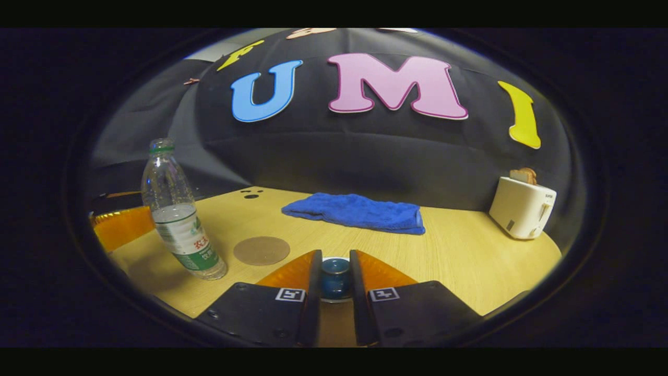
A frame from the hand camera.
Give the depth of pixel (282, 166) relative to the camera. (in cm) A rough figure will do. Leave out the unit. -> 53
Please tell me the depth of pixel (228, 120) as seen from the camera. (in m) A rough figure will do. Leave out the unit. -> 0.45
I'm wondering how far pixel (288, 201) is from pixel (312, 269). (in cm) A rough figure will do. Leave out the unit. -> 38
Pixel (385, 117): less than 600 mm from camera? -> Yes.
